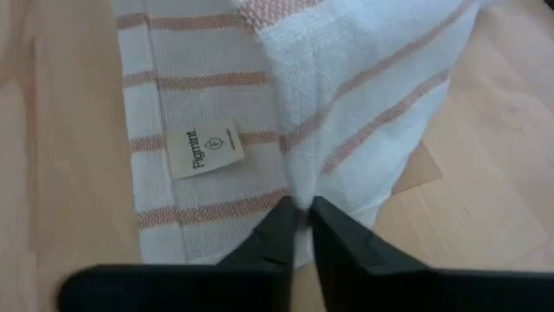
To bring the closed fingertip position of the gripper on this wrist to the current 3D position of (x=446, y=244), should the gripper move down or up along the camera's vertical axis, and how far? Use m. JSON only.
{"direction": "down", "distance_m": 0.026}

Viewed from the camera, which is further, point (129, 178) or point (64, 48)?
point (64, 48)

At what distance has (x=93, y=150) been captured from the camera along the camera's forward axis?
4.64 inches

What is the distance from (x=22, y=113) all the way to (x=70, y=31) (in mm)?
53

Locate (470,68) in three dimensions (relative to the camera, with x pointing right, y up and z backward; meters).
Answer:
(0.154, 0.071, -0.223)

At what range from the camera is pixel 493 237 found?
5.90 inches

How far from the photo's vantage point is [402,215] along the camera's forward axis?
141mm

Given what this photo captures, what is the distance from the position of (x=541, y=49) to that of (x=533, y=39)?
0.014 m

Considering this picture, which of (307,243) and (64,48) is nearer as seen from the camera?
(307,243)

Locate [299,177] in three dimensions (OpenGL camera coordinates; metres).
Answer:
(0.008, -0.008, -0.107)

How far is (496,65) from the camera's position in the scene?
0.235 m

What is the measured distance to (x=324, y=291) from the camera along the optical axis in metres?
0.084

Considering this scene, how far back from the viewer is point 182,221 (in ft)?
0.369

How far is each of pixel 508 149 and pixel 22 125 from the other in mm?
273

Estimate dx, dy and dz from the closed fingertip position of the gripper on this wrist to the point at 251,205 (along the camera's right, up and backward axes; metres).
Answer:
(-0.022, -0.003, -0.013)

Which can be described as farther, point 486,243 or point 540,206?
point 540,206

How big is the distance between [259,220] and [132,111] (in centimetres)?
7.7

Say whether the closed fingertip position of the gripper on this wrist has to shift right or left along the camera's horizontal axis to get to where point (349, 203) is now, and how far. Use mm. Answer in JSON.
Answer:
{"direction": "right", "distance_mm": 20}

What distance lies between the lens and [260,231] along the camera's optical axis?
7.3 centimetres

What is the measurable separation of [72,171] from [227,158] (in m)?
0.062

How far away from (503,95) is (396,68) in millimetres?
154

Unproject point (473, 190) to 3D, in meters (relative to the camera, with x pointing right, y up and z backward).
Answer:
(0.114, -0.020, -0.162)

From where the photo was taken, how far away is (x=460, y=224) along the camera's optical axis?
0.487 feet

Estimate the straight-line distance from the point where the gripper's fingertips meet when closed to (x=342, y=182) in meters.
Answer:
0.020

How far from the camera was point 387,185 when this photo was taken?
0.424ft

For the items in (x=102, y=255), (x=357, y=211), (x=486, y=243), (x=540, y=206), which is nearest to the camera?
(x=102, y=255)

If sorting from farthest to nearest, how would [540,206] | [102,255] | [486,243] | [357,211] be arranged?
1. [540,206]
2. [486,243]
3. [357,211]
4. [102,255]
